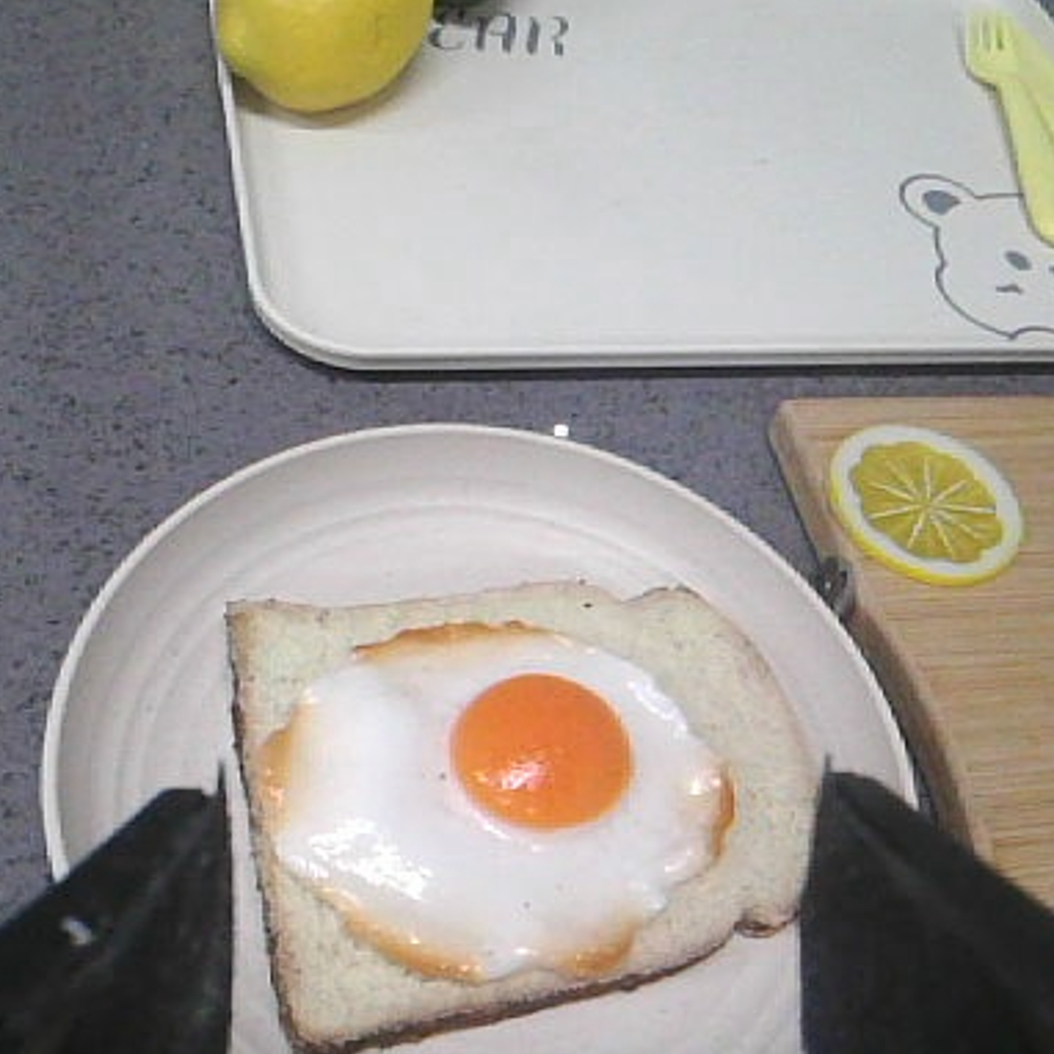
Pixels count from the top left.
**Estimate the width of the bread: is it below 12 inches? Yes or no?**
Yes.

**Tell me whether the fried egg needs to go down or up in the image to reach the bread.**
Down.

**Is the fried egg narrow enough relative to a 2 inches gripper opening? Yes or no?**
No.

